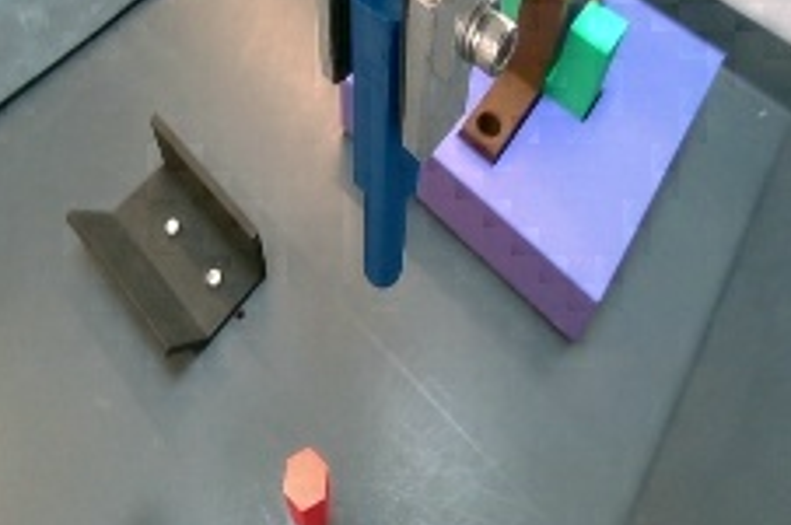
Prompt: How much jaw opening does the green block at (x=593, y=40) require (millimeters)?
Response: ~31 millimetres

